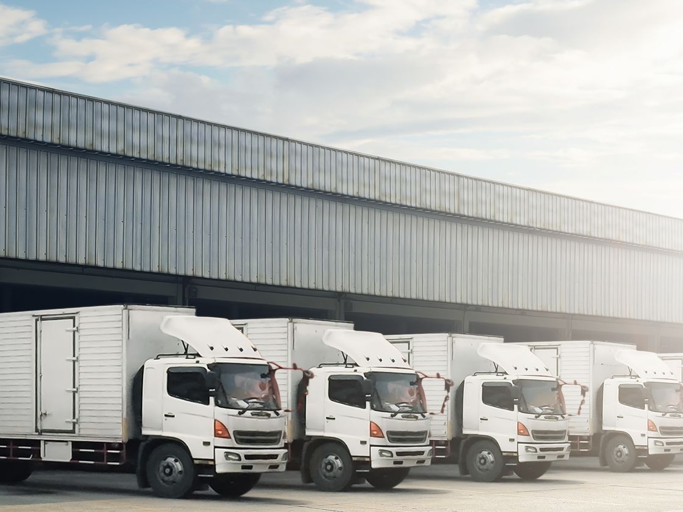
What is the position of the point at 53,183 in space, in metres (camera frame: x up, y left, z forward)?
(1.77, 7.01, 26.35)

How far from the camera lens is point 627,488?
21.0m

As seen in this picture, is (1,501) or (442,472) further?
(442,472)

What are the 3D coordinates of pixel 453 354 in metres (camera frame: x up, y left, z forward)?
(-2.17, -2.47, 23.95)

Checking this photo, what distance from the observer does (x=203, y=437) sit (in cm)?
1715

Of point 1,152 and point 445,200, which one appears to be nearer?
point 1,152

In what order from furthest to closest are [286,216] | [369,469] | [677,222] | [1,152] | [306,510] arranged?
[677,222] → [286,216] → [1,152] → [369,469] → [306,510]

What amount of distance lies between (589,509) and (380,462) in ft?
13.4

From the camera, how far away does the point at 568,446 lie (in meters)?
23.3

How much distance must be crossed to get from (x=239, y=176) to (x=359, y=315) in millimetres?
9625

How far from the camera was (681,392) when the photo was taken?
27.6 metres

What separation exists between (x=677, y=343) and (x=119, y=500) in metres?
38.8

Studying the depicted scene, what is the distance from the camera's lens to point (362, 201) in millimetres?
33830

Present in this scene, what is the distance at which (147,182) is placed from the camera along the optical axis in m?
28.2

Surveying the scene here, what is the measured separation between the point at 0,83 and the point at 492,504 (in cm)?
1553

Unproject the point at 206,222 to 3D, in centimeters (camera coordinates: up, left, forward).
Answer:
(90, 366, 2948)

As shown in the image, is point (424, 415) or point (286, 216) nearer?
point (424, 415)

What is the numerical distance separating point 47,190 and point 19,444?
8.62 metres

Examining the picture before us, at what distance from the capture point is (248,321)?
69.9 ft

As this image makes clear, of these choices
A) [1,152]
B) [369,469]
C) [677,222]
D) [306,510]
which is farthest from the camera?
[677,222]

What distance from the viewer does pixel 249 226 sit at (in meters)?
30.5

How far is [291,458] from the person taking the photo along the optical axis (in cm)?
2050

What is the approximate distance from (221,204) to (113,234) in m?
3.68
